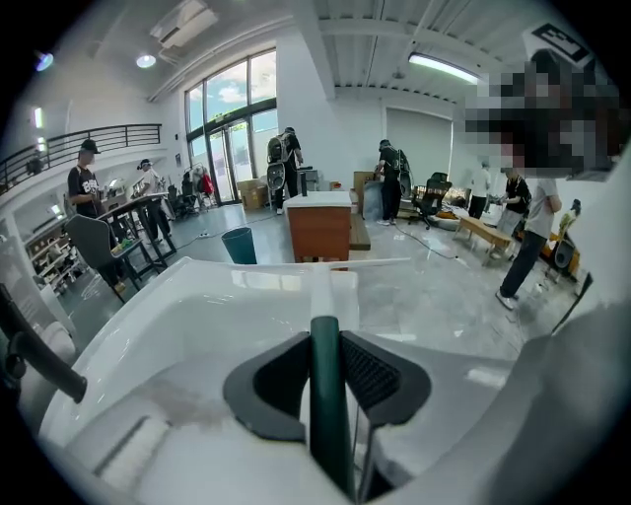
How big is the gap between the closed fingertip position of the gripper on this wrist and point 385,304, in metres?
1.170

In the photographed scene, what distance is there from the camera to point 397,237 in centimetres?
217.1

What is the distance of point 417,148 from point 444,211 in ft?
5.014

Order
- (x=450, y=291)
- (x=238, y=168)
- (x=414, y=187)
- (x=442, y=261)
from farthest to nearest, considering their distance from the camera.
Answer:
(x=238, y=168), (x=414, y=187), (x=442, y=261), (x=450, y=291)

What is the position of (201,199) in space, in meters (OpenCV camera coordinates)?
(-3.567, -1.707, 3.608)

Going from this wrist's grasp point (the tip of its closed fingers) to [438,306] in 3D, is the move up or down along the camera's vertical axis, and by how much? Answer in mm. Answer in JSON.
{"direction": "down", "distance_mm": 365}

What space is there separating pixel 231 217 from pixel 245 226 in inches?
35.23

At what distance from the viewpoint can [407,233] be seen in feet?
7.582

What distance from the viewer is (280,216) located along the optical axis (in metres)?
2.389

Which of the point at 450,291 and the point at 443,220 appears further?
the point at 443,220

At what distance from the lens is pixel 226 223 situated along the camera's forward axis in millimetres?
2269

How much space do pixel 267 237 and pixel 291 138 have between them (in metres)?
1.666

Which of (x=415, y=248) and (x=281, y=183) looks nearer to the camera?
(x=415, y=248)

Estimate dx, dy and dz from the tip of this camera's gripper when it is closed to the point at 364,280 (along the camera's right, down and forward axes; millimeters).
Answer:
(401, 173, 1252)

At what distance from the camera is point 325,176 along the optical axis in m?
3.044

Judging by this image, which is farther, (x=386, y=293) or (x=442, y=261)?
(x=442, y=261)

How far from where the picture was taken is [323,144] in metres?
2.714

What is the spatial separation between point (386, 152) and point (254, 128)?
323.3cm

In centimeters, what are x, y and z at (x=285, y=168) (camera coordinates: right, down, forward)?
(-56.1, -140.7, 213.0)

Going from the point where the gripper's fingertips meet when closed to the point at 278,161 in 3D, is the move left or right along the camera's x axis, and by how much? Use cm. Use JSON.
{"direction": "left", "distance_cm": 66.6}

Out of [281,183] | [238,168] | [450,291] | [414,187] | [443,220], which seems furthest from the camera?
[238,168]

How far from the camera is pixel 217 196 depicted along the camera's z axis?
387.0 cm

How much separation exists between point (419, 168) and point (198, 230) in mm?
4659

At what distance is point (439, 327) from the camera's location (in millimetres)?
863

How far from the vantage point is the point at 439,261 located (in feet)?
5.139

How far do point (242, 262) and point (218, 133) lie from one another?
181.21 inches

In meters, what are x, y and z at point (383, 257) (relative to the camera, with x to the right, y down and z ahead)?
(0.735, 0.016, 1.685)
